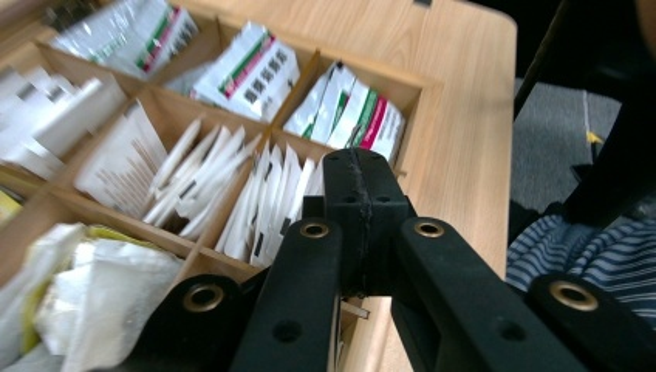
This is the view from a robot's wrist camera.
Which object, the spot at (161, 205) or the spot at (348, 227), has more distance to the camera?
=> The spot at (161, 205)
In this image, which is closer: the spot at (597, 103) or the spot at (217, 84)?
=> The spot at (217, 84)
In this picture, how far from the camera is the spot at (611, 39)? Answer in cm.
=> About 32.4 cm
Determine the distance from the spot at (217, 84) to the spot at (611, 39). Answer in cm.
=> About 37.5 cm
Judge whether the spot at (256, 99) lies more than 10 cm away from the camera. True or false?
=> True
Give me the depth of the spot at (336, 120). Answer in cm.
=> About 19.4 cm
